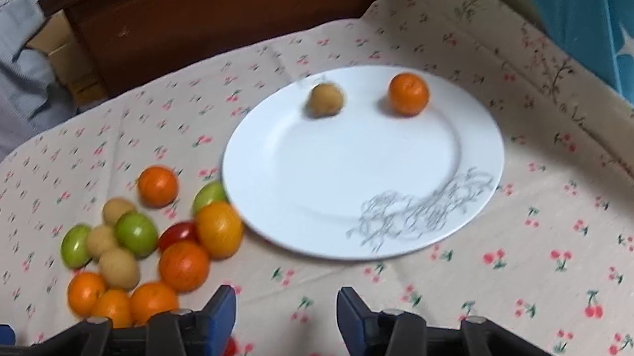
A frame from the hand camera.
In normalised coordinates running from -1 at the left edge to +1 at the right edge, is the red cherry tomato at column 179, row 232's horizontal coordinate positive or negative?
negative

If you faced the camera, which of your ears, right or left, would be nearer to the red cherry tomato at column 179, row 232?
right

